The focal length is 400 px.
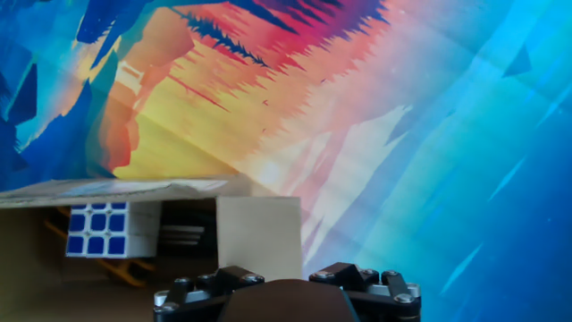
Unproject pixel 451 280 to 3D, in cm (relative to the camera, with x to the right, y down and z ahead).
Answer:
(16.4, 11.4, 40.9)

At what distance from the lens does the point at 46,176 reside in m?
0.425

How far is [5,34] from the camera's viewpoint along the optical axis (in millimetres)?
414

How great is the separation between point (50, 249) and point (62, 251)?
1.5cm

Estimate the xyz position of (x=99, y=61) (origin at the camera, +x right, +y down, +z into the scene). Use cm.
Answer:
(-19.3, -10.7, 41.1)

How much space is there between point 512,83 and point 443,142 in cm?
8.4

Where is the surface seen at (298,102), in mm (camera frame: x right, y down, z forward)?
(8, -64, 403)

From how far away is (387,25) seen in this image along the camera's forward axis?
390 mm

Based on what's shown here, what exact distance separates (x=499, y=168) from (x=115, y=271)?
390mm

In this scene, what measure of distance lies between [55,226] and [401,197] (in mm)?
344

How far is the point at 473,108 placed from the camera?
0.392m

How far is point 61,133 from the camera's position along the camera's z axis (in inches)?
16.53

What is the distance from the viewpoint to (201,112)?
0.410 m

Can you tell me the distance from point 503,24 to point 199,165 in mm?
325

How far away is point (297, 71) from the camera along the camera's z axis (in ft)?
1.312

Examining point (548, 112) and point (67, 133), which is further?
point (67, 133)

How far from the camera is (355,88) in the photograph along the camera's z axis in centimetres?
39.8

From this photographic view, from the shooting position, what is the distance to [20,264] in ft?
1.206

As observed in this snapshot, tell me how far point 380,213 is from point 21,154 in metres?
0.378
